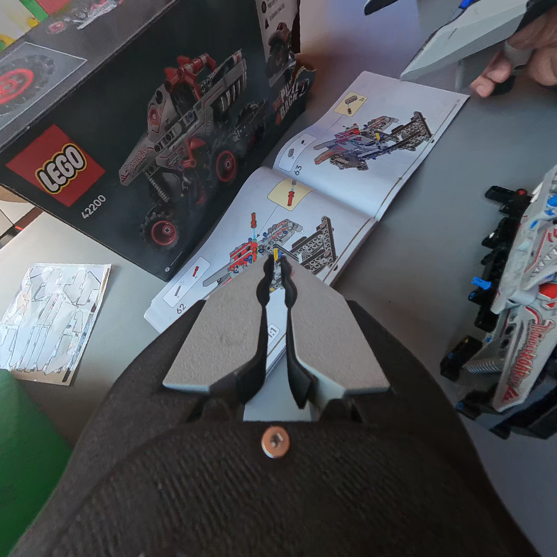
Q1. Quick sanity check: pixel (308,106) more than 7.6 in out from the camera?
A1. yes

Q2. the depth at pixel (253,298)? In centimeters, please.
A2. 9.7

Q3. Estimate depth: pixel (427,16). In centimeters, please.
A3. 19.8

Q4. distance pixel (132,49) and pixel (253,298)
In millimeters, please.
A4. 150

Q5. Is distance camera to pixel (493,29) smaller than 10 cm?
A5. no

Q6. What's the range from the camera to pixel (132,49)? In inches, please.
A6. 4.9

